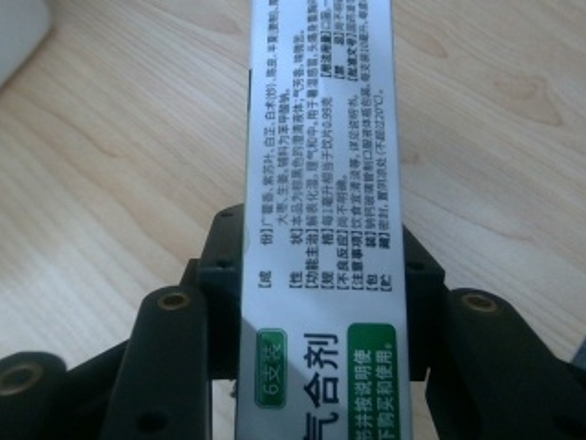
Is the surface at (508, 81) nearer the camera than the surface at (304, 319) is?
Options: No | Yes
No

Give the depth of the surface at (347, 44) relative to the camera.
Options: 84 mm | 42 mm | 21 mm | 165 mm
84 mm

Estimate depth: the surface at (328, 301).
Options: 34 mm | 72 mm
72 mm

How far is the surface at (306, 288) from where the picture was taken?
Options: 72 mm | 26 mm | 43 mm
72 mm

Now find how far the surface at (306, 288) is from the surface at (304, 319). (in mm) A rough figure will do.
5 mm

